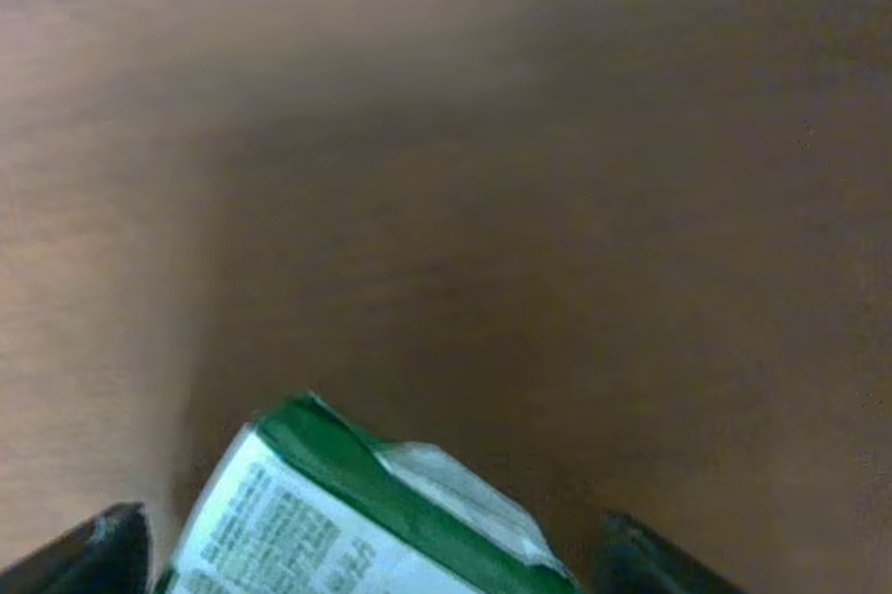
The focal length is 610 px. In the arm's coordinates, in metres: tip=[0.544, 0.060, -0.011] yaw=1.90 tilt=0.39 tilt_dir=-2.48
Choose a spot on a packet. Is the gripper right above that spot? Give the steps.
Packet: pixel (372, 555)
Where the gripper would land: (364, 561)
Error right in the picture ≈ 0.005 m
Error up in the picture ≈ 0.010 m
Picture right, in the arm's axes = (cos(yaw), sin(yaw)) = (cos(1.90), sin(1.90)) = (-0.323, 0.946)
Picture up, in the arm's axes = (-sin(yaw), cos(yaw)) = (-0.946, -0.323)
Move = error right · picture right + error up · picture up = 0.005 · (-0.323, 0.946) + 0.010 · (-0.946, -0.323) = (-0.011, 0.001) m
New position = tip + move = (0.544, 0.060) + (-0.011, 0.001) = (0.533, 0.061) m
Length of the move = √((-0.011)² + 0.001²) = 0.011 m
Lined up (within 0.02 m)? 0.011 < 0.02, so yes
